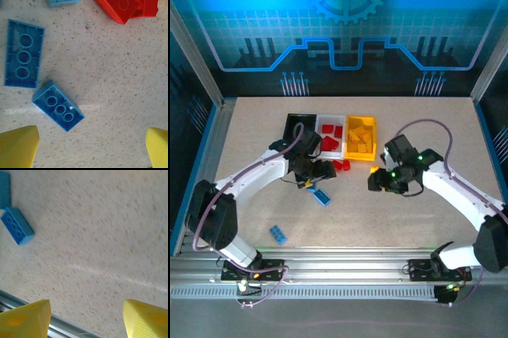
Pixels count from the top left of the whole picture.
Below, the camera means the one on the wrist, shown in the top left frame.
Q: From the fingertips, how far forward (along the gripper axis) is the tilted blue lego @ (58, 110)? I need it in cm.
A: 6.9
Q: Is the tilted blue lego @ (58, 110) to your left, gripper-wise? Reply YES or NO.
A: YES
